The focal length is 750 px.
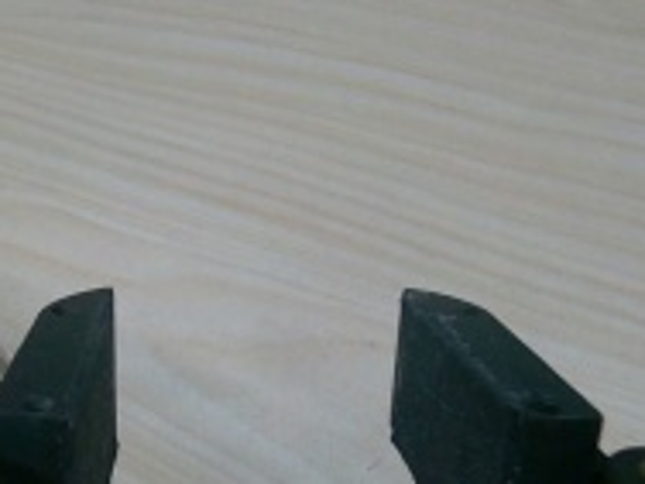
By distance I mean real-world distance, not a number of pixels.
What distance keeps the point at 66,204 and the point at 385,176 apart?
0.095 meters

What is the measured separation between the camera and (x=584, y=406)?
7.8 centimetres

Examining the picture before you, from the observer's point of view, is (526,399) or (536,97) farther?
(536,97)

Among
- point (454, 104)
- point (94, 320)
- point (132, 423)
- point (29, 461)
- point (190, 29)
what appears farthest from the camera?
point (190, 29)

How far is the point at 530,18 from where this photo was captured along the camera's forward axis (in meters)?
0.271

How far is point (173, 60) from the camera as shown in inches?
10.35

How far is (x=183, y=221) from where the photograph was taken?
21.4cm

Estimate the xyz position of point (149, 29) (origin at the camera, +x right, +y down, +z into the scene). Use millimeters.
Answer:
(-65, -79, 275)

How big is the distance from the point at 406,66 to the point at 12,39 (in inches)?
5.77

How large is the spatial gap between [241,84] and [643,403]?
0.153 meters

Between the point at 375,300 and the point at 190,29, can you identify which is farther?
the point at 190,29

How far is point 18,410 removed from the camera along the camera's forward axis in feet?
0.226

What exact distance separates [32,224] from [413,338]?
151 millimetres

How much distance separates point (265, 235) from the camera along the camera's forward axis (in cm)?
21.0

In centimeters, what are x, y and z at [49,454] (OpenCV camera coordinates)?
(-2.7, 2.1, 6.8)

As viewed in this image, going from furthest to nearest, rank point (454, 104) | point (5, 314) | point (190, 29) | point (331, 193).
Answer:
point (190, 29), point (454, 104), point (331, 193), point (5, 314)

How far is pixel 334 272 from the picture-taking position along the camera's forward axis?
0.201 meters

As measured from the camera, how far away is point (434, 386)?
9.4cm

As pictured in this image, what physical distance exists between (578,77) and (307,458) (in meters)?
0.153

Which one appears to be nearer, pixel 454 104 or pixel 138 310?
pixel 138 310

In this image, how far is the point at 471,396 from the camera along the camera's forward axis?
0.085 m

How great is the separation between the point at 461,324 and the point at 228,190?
0.136 m

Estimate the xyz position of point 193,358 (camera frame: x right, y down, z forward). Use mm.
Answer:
(-33, 29, 184)
